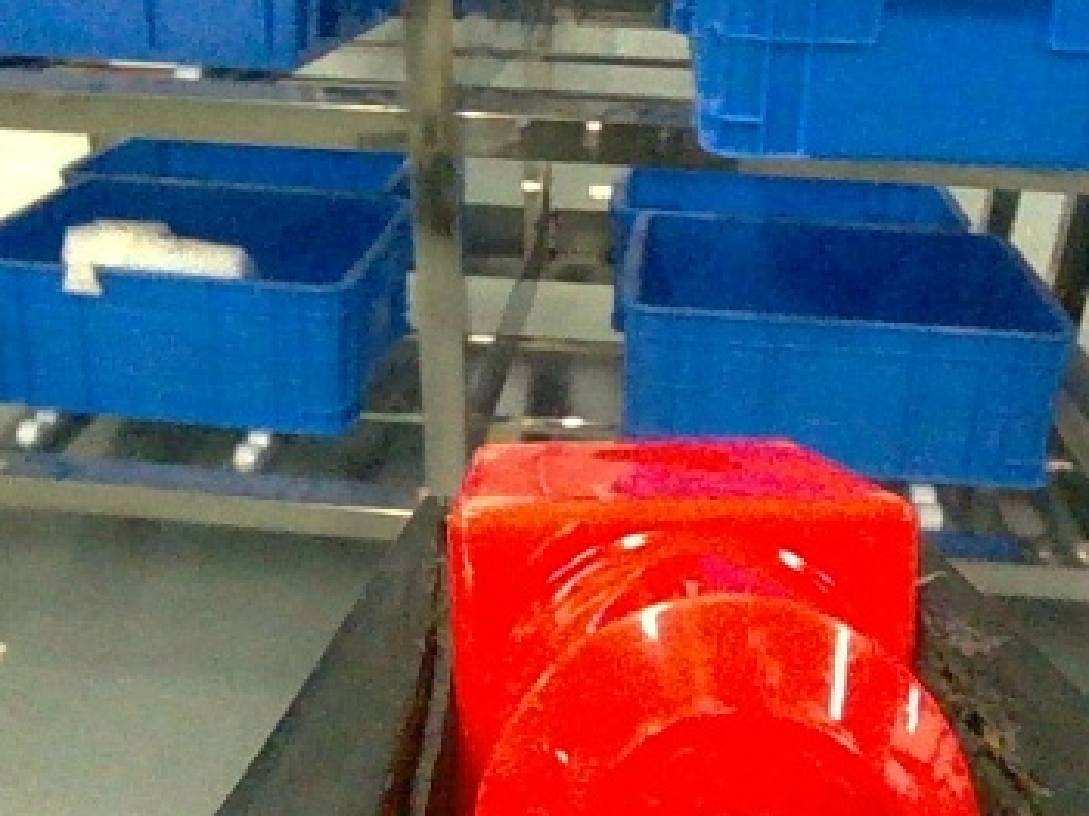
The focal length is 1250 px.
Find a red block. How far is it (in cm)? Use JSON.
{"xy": [721, 786], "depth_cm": 6.5}
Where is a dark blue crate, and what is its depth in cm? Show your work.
Pixel: (907, 352)
Edges: (628, 334), (1064, 367)
Size in pixels = √((1064 - 628)² + (367 - 334)²) = 437 px
Real size ≈ 40.6 cm
Distance from the camera = focal length × real size / size in pixels = 1250 × 40.6 / 437 = 116.1 cm
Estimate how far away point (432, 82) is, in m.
0.94
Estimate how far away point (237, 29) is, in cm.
100.7
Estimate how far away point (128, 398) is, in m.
1.29
